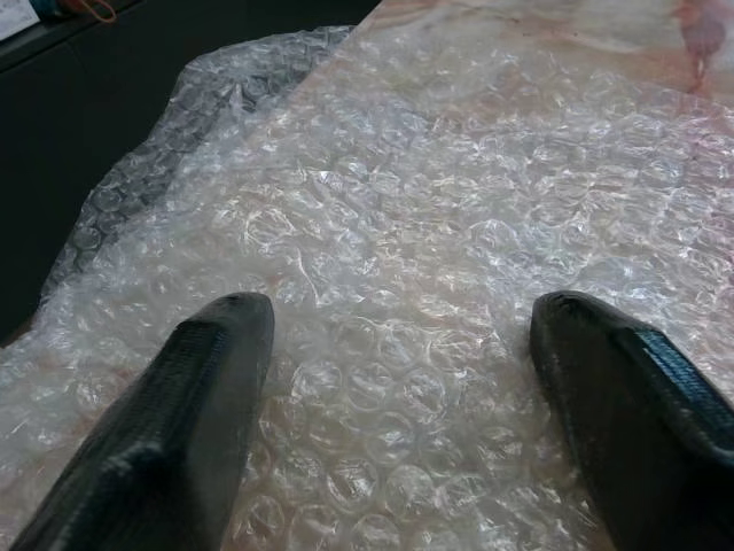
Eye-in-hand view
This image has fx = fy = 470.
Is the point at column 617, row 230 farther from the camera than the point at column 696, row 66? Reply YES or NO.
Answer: NO
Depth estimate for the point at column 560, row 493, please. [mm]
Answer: roughly 82 mm
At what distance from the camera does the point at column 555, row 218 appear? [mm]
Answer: roughly 124 mm
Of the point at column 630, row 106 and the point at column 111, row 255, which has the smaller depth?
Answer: the point at column 111, row 255
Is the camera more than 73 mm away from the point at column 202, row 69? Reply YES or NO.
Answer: YES
